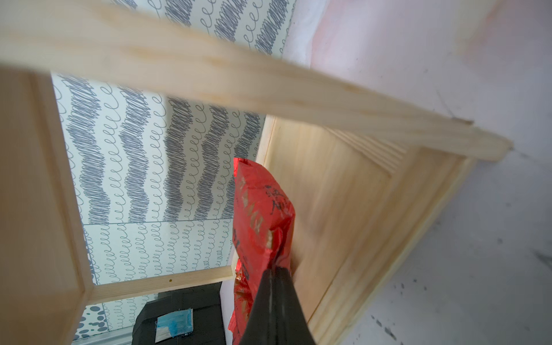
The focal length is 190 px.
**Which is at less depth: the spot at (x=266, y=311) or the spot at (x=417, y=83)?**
the spot at (x=266, y=311)

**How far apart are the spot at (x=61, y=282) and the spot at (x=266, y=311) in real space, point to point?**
24cm

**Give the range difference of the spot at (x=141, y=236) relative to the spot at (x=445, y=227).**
30cm

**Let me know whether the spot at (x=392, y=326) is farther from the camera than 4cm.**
yep

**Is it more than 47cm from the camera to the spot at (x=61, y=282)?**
nope

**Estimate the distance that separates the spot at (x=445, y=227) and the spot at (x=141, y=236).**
46cm

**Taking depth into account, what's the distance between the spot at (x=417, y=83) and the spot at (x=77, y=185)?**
43cm

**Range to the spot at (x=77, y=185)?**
30cm

